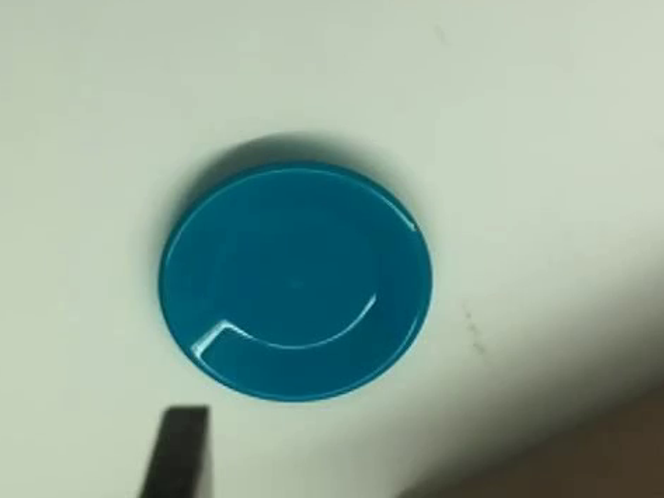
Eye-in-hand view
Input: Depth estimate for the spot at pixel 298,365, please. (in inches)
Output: 15.6 in
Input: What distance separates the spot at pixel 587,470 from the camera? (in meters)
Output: 0.391 m
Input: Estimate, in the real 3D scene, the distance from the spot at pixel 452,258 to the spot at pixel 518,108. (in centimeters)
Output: 6.0 cm
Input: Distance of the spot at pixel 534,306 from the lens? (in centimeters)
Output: 40.1 cm
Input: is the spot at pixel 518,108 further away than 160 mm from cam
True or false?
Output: true
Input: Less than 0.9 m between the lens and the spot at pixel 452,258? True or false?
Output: true
